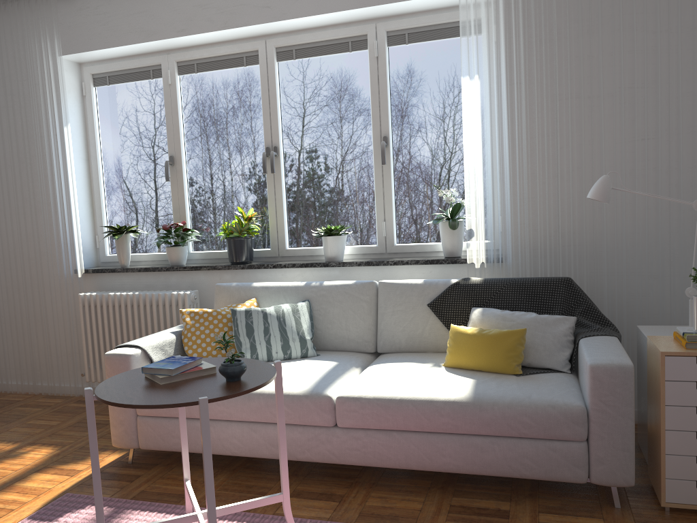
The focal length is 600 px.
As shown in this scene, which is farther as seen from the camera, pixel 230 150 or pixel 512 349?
pixel 230 150

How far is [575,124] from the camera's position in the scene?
324 cm

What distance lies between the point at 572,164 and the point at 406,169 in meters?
1.03

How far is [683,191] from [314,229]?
220 centimetres

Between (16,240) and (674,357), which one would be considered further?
(16,240)

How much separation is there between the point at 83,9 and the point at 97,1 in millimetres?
129

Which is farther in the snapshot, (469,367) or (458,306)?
(458,306)

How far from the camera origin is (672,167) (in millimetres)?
3139

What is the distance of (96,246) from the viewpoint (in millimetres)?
4583

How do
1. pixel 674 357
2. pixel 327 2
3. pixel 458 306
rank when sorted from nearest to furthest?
pixel 674 357
pixel 458 306
pixel 327 2

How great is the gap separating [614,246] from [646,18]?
46.4 inches

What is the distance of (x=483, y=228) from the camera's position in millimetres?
3457

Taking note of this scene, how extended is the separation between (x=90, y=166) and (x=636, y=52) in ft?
12.2

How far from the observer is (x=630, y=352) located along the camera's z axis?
10.8ft

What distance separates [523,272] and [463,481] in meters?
1.25

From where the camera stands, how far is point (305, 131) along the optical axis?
4.05m

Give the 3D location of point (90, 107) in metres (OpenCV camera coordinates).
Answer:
(-1.91, -1.22, 4.49)

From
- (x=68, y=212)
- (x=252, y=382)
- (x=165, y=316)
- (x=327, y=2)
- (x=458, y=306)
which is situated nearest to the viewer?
(x=252, y=382)

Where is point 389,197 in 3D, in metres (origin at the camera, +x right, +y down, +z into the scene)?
(0.26, -0.48, 3.88)

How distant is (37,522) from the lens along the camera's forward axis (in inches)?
99.0

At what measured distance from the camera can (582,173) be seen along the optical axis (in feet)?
10.7

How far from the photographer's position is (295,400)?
272 cm

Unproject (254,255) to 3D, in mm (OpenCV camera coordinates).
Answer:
(-658, -119, 4209)
